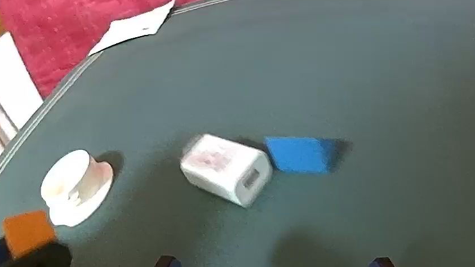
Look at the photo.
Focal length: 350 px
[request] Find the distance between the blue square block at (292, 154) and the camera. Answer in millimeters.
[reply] Depth: 186 millimeters.
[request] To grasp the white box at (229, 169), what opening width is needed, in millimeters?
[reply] Roughly 30 millimeters.
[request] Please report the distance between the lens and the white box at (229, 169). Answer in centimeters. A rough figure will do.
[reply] 18 centimeters from the camera.
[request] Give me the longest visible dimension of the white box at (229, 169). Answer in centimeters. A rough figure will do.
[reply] 5 centimeters, roughly.
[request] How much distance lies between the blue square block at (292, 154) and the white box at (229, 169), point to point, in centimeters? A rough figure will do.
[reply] I'd say 3 centimeters.
